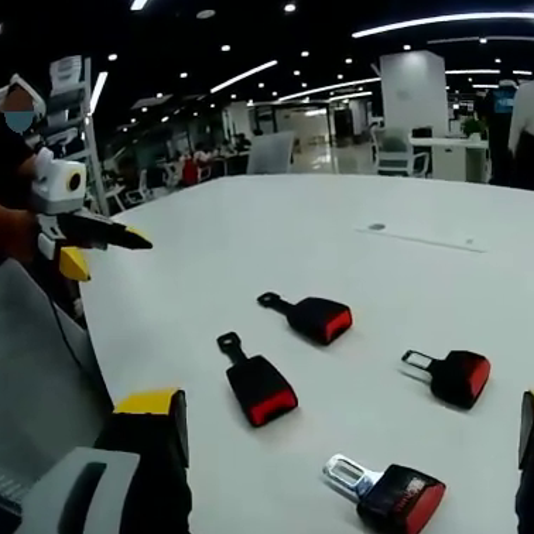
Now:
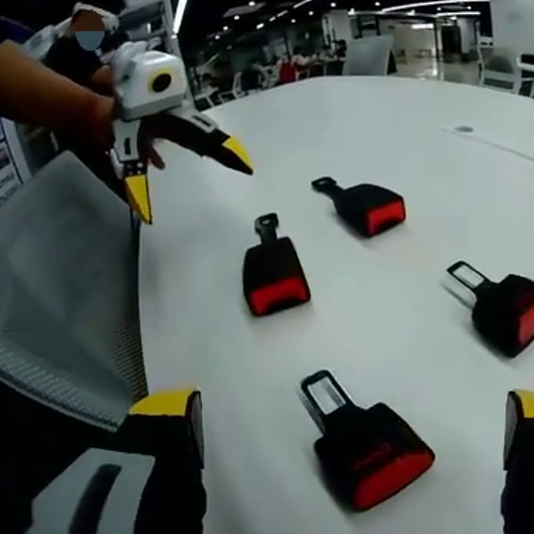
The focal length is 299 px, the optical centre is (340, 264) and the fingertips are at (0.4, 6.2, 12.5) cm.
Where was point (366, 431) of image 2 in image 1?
[391, 484]
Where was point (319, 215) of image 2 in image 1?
[277, 330]
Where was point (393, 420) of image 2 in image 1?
[407, 471]
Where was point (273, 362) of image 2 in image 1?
[288, 462]
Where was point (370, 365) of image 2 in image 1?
[368, 443]
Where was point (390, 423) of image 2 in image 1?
[406, 473]
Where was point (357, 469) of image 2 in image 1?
[399, 510]
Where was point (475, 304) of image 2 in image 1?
[431, 380]
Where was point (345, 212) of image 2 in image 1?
[299, 325]
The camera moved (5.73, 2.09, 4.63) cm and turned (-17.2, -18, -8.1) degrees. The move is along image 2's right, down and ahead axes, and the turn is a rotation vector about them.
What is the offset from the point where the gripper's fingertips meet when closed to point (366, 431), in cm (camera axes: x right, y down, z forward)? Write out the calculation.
In image 1: (391, 484)
Lens distortion: significant, but it mostly cancels in the depth
Without the rotation = (391, 484) rotated by (17.2, 18, 8.1) degrees = (455, 390)
Shift in x = 455 - 366 = 89 px
Pixels from centre = 455 - 340 = 115 px
Depth = (focal length · move right - pixels from centre · move ahead) / shift = (299 · 5.73 - 115 · 4.63) / 89 = (1713.27 - 532.45) / 89 = 1180.82 / 89 = 13.3 cm
Right of the camera ≈ 1.3 cm
Down from the camera ≈ 8.4 cm
From the fingertips = (right, down, depth) - fingertips = (1.3, 8.4, 13.3) - (0.4, 6.2, 12.5) = (0.9, 2.2, 0.8) cm
Would the fingertips close on that exact spot? no
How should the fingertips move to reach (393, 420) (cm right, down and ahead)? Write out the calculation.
In image 1: (407, 471)
Lens distortion: significant, but it mostly cancels in the depth
Without the rotation = (407, 471) rotated by (17.2, 18, 8.1) degrees = (473, 385)
Shift in x = 473 - 393 = 80 px
Pixels from centre = 473 - 340 = 133 px
Depth = (focal length · move right - pixels from centre · move ahead) / shift = (299 · 5.73 - 133 · 4.63) / 80 = (1713.27 - 615.79) / 80 = 1097.48 / 80 = 13.7 cm
Right of the camera ≈ 2.7 cm
Down from the camera ≈ 8.1 cm
From the fingertips = (right, down, depth) - fingertips = (2.7, 8.1, 13.7) - (0.4, 6.2, 12.5) = (2.3, 1.9, 1.2) cm
Would the fingertips close on that exact spot? maybe
